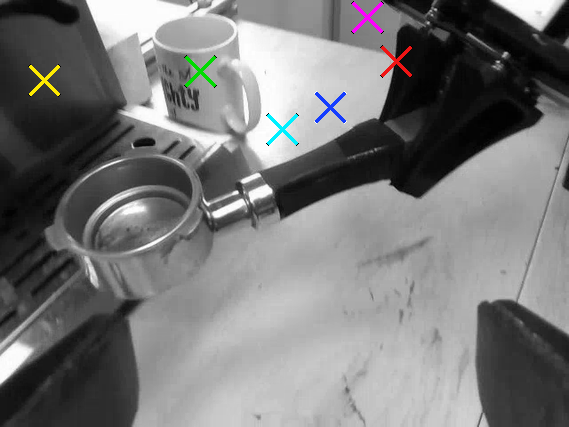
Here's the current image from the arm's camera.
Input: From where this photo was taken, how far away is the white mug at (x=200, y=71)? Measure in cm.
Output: roughly 50.2cm
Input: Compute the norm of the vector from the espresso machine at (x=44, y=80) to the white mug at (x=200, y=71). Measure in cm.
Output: roughly 13.8cm
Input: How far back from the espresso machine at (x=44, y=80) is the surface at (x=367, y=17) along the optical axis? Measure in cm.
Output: roughly 94.5cm
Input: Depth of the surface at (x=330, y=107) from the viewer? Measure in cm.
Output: roughly 59.4cm
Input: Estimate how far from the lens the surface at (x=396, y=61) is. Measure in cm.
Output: roughly 27.9cm
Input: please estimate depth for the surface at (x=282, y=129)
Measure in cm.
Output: roughly 56.4cm
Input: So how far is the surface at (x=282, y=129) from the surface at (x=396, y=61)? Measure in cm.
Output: roughly 29.3cm
